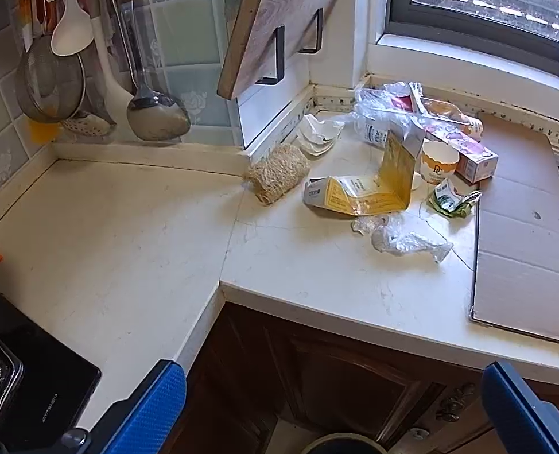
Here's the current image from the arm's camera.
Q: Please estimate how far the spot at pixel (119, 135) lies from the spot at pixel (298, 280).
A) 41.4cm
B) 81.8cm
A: A
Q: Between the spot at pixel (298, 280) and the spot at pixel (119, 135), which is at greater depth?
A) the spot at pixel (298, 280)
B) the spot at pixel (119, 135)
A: B
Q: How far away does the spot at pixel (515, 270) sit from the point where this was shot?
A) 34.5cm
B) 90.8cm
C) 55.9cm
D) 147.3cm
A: A
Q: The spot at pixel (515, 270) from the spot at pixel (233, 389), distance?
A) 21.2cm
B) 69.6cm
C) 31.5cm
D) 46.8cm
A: D
